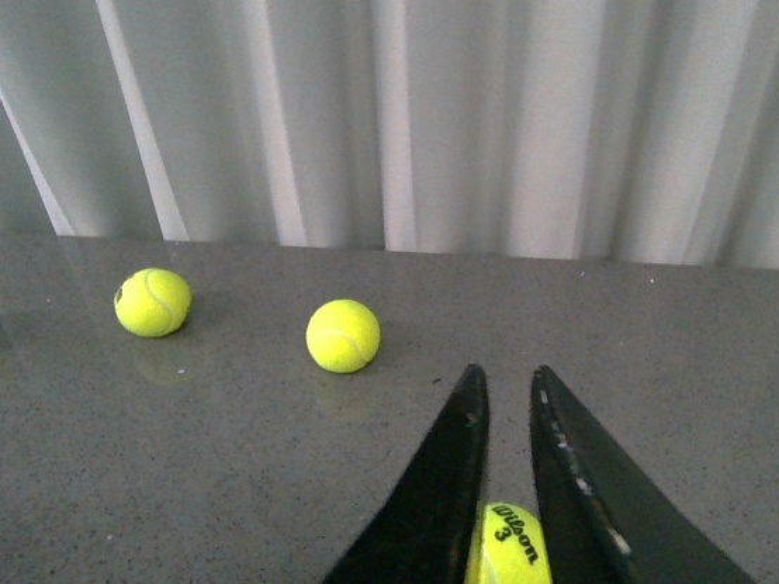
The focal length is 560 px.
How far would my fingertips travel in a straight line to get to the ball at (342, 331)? 42 centimeters
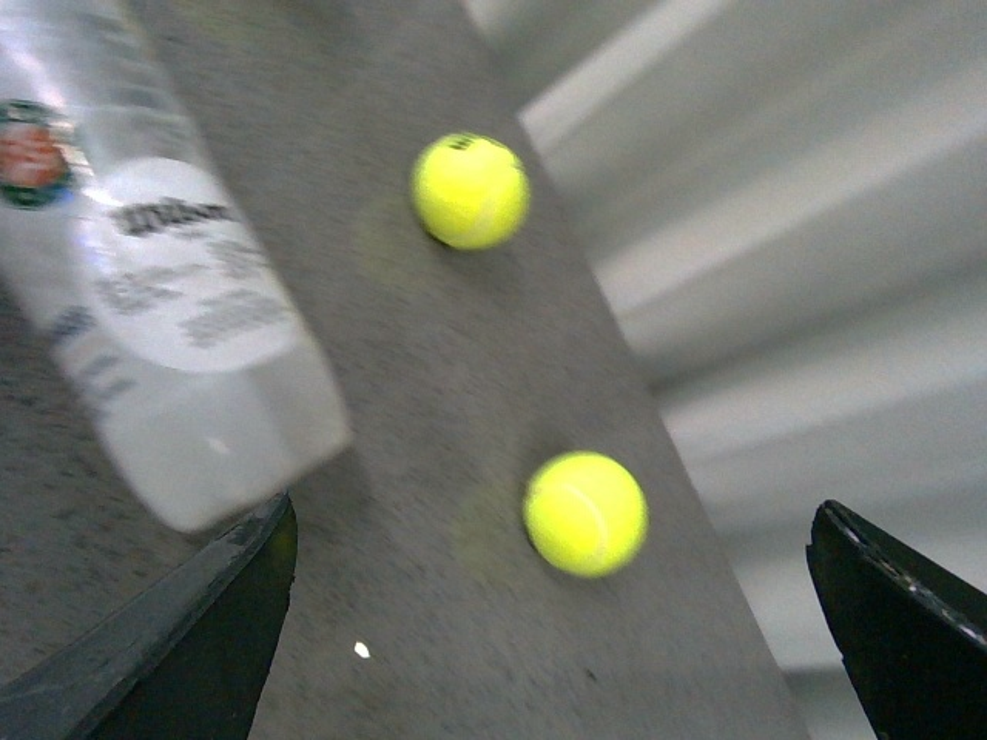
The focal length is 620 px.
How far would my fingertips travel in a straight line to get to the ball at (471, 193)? 29 centimeters
